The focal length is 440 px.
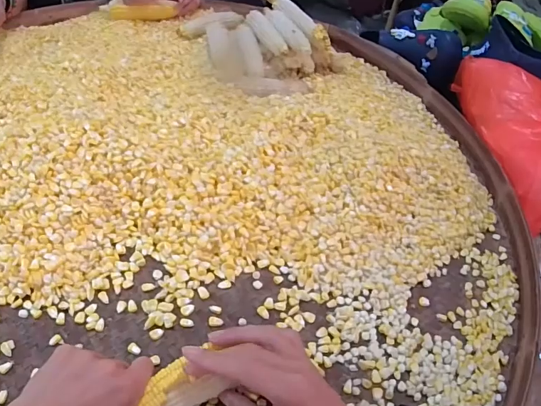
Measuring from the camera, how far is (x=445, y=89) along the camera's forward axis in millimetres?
814

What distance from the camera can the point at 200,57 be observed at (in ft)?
2.623

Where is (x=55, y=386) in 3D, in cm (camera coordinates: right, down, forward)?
(-16.1, 13.9, 28.3)

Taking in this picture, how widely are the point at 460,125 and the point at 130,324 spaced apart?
2.052ft

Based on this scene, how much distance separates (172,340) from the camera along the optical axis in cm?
41.4

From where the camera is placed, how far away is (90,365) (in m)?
0.311

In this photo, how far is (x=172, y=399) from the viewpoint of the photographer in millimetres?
343

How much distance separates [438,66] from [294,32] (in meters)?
0.301

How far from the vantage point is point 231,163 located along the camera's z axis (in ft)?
1.831

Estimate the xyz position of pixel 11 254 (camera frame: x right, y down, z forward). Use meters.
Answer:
(-0.282, 0.051, 0.417)

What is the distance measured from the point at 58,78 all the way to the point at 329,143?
0.443 m

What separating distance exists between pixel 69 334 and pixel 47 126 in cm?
28.1

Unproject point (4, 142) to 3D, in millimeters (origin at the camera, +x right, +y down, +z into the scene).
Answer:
(-343, -93, 500)

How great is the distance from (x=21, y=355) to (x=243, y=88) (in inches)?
21.54

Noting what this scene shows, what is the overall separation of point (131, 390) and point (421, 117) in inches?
27.08

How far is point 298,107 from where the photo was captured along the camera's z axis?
69.9 centimetres

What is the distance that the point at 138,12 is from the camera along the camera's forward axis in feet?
2.917

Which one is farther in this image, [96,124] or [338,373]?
[96,124]

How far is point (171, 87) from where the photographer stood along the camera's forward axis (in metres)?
0.697
